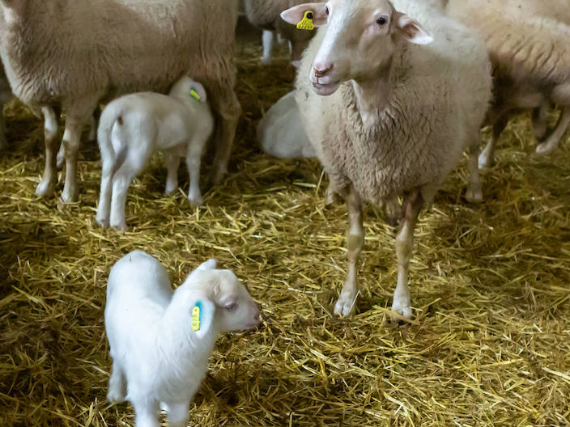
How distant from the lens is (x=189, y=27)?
5087 millimetres

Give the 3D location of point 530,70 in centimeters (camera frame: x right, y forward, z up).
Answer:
(157, 517, 92)

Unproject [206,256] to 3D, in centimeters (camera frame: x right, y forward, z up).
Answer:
(-47, 446, -26)

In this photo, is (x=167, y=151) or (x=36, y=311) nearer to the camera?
(x=36, y=311)

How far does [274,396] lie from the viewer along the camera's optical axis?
135 inches

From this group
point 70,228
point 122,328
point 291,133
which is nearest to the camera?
point 122,328

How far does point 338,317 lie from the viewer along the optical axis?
13.3 feet

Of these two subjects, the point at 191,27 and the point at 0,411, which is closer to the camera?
the point at 0,411

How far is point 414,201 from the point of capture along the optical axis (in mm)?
4003

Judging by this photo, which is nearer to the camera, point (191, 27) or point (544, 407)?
point (544, 407)

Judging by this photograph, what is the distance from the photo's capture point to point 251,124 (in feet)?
20.4

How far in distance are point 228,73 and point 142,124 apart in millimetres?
1117

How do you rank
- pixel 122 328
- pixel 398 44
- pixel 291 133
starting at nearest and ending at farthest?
1. pixel 122 328
2. pixel 398 44
3. pixel 291 133

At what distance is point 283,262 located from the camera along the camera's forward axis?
177 inches

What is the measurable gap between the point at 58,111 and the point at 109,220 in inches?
37.4

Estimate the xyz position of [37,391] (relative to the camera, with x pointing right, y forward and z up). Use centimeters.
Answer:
(-112, 331, -81)

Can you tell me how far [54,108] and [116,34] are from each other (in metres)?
0.66

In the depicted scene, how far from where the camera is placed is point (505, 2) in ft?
18.1

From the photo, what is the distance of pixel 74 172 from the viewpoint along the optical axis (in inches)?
192

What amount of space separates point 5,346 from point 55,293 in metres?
0.50

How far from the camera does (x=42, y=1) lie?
4.52 meters

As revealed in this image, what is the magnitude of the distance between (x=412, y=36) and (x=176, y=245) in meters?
1.90

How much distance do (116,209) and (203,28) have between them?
1460 mm
